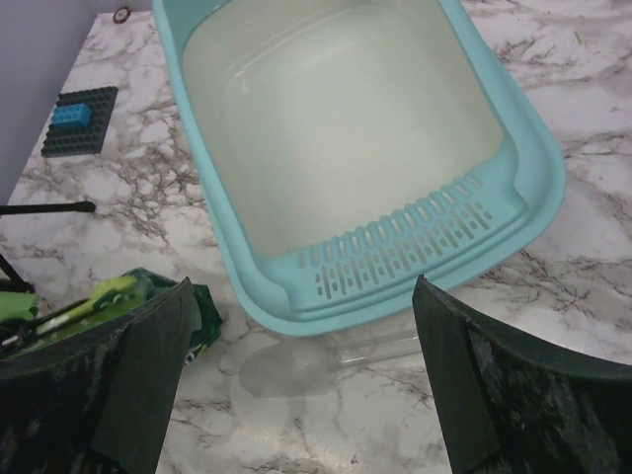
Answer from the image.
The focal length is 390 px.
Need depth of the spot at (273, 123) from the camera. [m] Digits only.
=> 0.551
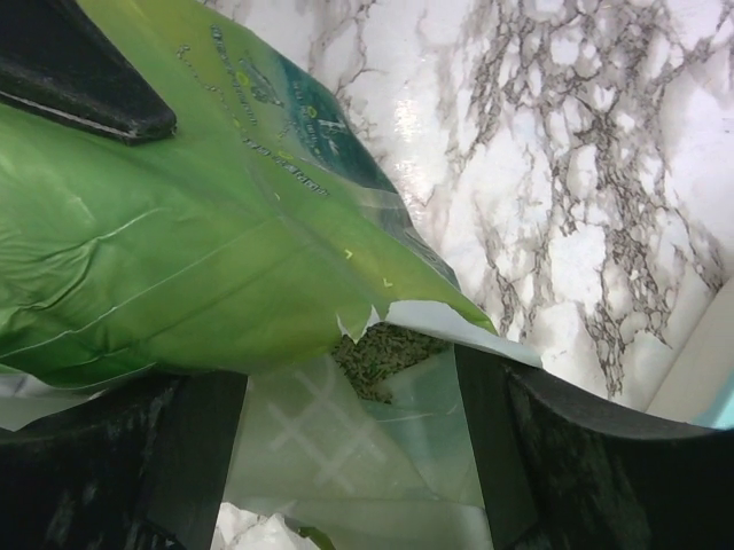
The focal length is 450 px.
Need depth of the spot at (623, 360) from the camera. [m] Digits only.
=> 0.321
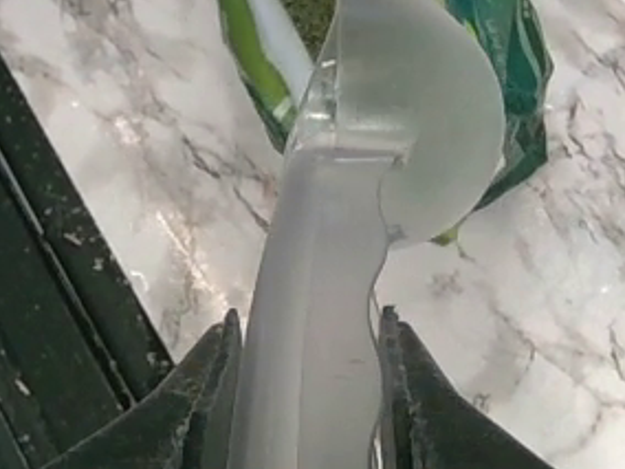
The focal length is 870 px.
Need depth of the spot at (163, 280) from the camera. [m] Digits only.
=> 0.465
